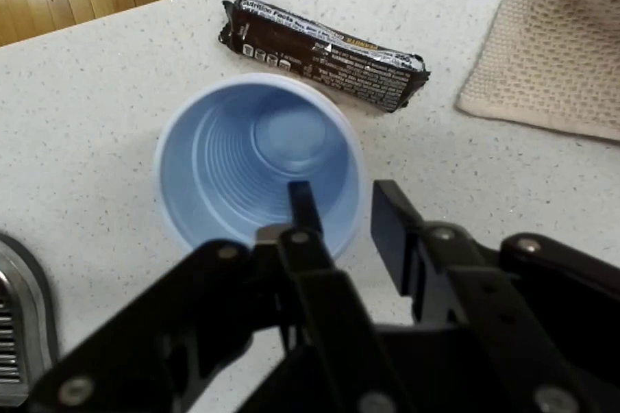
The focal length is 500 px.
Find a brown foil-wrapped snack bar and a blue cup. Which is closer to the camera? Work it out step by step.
Brown foil-wrapped snack bar: at (380, 74), depth ~ 28.8 cm
Blue cup: at (258, 136), depth ~ 32.3 cm
Compare the depths: 28.8 < 32.3
Closer to the camera: brown foil-wrapped snack bar
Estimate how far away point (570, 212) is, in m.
0.308
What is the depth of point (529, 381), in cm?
7.2
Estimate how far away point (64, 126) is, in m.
0.375
